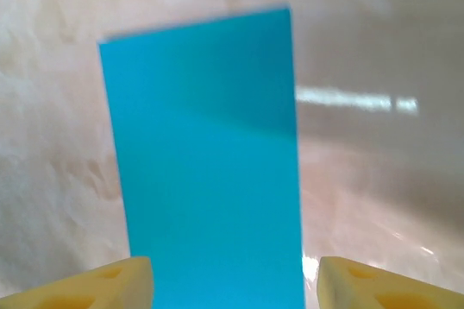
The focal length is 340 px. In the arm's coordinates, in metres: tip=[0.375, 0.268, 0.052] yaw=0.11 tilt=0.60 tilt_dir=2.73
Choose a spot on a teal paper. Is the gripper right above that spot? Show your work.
Teal paper: pixel (202, 93)
Going straight down, the gripper lands at: (293, 220)
Gap right in the picture: about -0.041 m
Gap up in the picture: about 0.048 m
Picture right, in the arm's axes = (cos(yaw), sin(yaw)) = (cos(0.11), sin(0.11)) = (0.994, 0.110)
Picture up, in the arm's axes = (-sin(yaw), cos(yaw)) = (-0.110, 0.994)
Move = gap right * picture right + gap up * picture up = -0.041 * (0.994, 0.110) + 0.048 * (-0.110, 0.994) = (-0.046, 0.043) m
Goal = tip + move = (0.375, 0.268) + (-0.046, 0.043) = (0.329, 0.311) m
Length of the move = sqrt((-0.046)^2 + 0.043^2) = 0.063 m
Lined up (within 0.02 m)? 0.063 >= 0.02, so no
